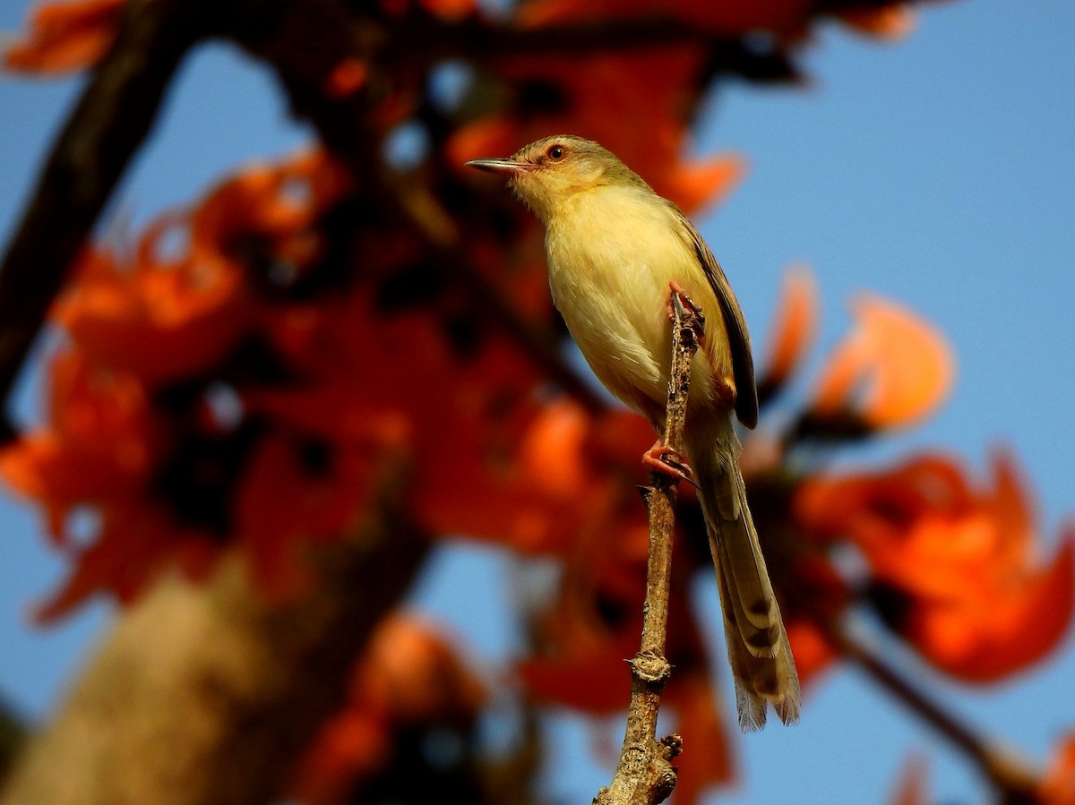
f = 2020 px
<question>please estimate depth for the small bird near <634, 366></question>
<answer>About 39.0 centimeters</answer>
